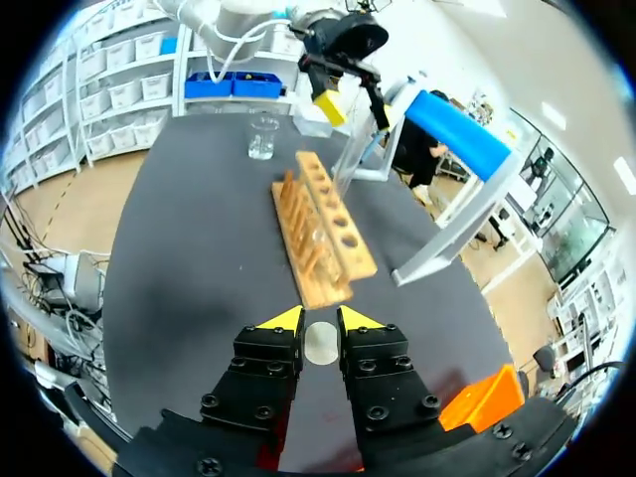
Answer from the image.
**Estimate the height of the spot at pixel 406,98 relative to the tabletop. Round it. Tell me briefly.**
Measured up from the tabletop, the spot at pixel 406,98 is at 24 centimetres.

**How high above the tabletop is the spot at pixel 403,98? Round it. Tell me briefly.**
Relative to the tabletop, the height of the spot at pixel 403,98 is 23 centimetres.

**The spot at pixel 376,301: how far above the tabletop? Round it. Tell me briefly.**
The spot at pixel 376,301 is 0 centimetres above the tabletop.

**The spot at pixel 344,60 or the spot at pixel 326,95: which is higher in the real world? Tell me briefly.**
The one that's higher is the spot at pixel 344,60.

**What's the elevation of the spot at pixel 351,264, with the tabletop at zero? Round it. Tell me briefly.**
Measured up from the tabletop, the spot at pixel 351,264 is at 9 centimetres.

